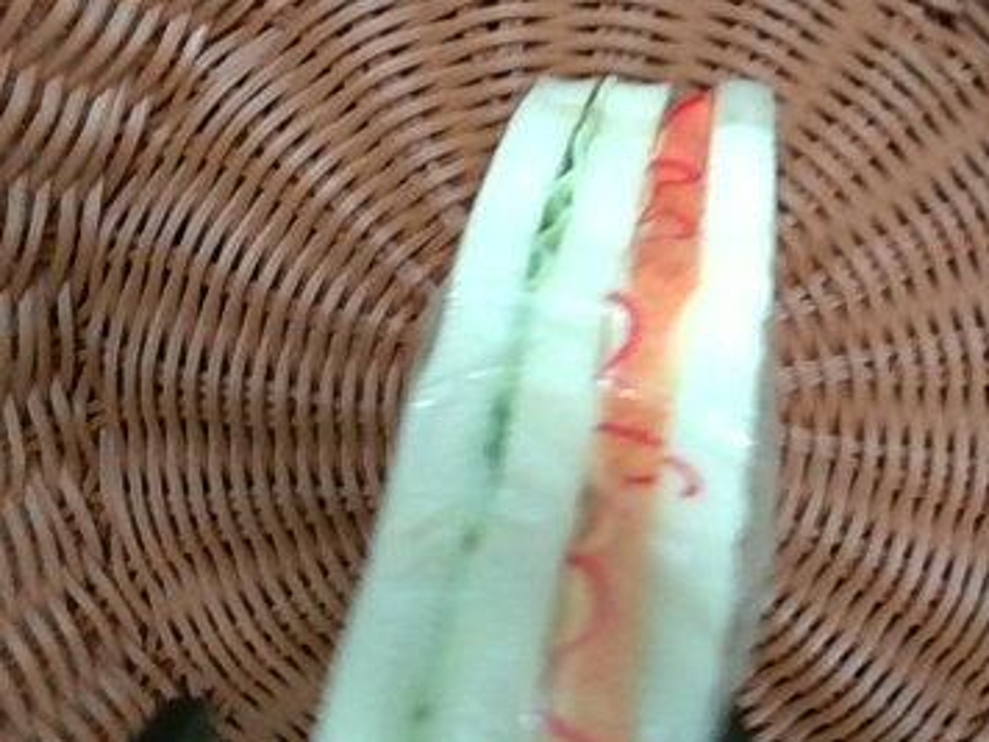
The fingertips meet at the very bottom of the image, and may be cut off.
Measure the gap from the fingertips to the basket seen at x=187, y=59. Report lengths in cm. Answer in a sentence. The fingertips are 14.9 cm from the basket seen at x=187, y=59.
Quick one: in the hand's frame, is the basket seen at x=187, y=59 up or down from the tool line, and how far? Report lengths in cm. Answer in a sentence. In gripper coordinates, the vertical correction needed to align with the basket seen at x=187, y=59 is 11.0 cm up.
